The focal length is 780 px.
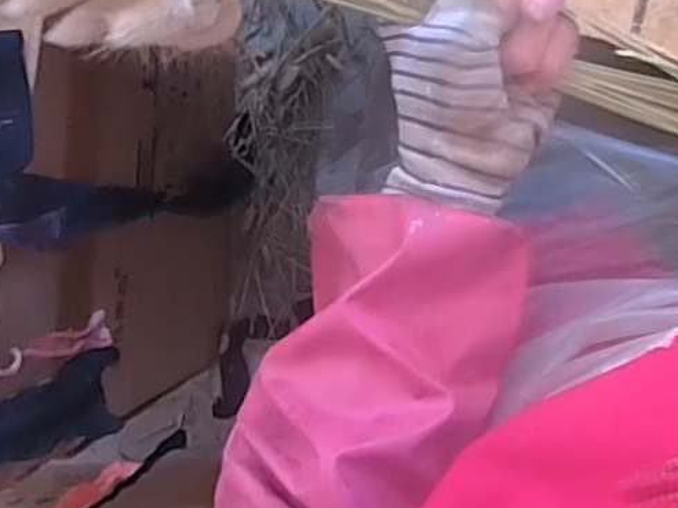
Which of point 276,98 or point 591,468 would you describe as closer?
point 591,468

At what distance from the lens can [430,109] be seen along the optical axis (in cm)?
32.5

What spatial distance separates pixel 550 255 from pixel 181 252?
63.5cm

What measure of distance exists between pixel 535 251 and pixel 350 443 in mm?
167

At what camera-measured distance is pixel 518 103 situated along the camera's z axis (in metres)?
0.337

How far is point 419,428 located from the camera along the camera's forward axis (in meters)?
0.319

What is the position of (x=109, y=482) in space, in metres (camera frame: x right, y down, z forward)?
(-0.188, 0.186, 0.659)

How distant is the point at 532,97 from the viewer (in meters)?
0.342

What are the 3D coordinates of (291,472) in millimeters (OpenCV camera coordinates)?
(-19, 88, 323)

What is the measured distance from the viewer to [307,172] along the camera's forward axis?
0.953 meters

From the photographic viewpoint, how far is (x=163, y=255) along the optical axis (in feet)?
3.119

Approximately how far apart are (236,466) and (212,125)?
23.49 inches

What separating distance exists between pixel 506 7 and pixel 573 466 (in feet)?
0.619

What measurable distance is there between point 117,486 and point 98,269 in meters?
0.183

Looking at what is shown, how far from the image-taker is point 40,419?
49.7 cm

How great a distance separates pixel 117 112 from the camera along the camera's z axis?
64.8 centimetres

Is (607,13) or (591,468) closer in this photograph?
(591,468)

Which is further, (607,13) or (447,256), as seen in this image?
(607,13)

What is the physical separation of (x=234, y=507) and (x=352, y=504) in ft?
0.200

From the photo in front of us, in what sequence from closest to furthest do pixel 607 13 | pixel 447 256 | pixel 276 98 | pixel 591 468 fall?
1. pixel 591 468
2. pixel 447 256
3. pixel 607 13
4. pixel 276 98

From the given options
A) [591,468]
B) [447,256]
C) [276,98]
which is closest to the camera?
[591,468]

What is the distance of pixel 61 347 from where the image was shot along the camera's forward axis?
1.639 ft

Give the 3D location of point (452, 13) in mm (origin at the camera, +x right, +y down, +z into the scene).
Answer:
(47, -100, 316)
